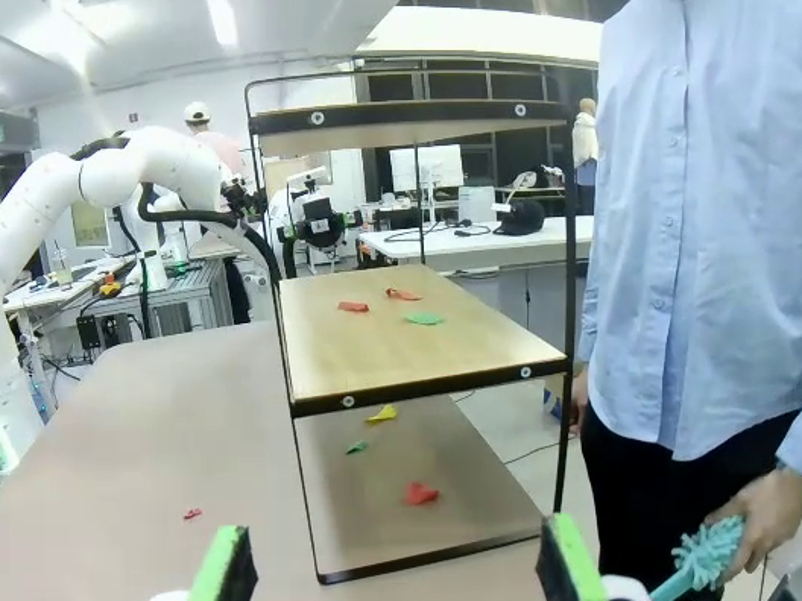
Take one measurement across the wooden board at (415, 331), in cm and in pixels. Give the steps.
Physical size: about 20.0 cm
Edge pixels: (285, 348), (510, 319)
Size in pixels = sqrt((510 - 285)^2 + (348 - 319)^2) = 227 px
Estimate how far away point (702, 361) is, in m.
0.51
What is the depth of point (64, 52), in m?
3.67
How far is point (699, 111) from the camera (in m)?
0.45
